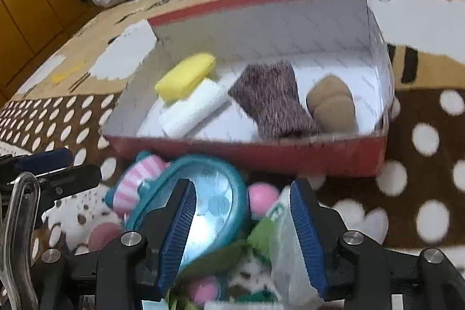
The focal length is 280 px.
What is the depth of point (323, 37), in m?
0.299
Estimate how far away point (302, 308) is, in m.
0.147
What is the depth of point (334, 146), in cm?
17.8
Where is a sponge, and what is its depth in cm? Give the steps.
Pixel: (185, 77)
Edges: (162, 99), (209, 53)
Apparent size = √((209 − 162)² + (99 − 53)²) = 66 px
Physical size ≈ 7.9 cm
Distance = focal length × physical size ÷ apparent size = 280 × 7.9 ÷ 66 = 33.5 cm
